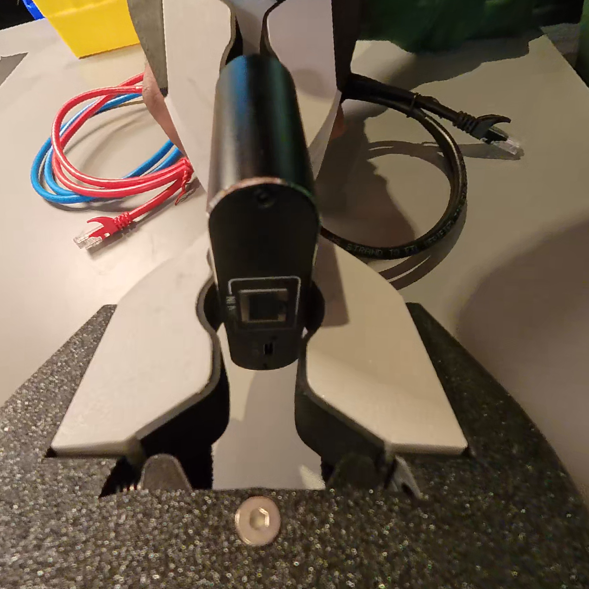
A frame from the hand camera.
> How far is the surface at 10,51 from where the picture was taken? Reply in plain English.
Close to 48.0 cm.
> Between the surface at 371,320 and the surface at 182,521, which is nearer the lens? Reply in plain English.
The surface at 182,521, by the look of it.
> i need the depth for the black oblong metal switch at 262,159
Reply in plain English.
Somewhere near 6.4 cm.
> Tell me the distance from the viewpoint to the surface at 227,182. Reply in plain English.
The camera is 6.4 cm from the surface at 227,182.
